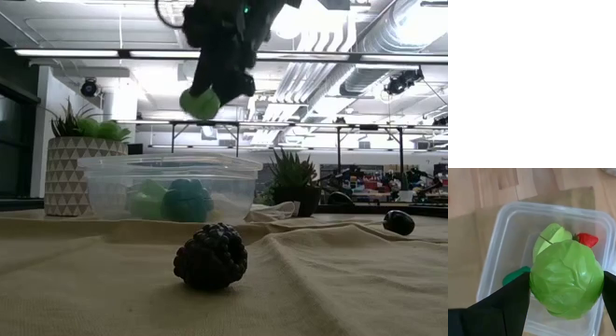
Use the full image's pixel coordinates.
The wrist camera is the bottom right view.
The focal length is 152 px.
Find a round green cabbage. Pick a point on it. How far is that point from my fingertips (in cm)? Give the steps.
Where the fingertips would meet: pixel (567, 278), depth ≈ 10.9 cm
Round green cabbage: pixel (566, 279), depth ≈ 8.5 cm
Forward = object depth - fingertip depth = 8.5 - 10.9 = -2.4 cm
Right of the fingertips ≈ -0.3 cm
Down from the fingertips ≈ -0.3 cm
Total distance = √(forward² + right² + down²) = √((-2.4)² + (-0.3)² + (-0.3)²) = 2.4 cm
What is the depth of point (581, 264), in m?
0.089
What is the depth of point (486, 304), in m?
0.061
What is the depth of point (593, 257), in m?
0.098
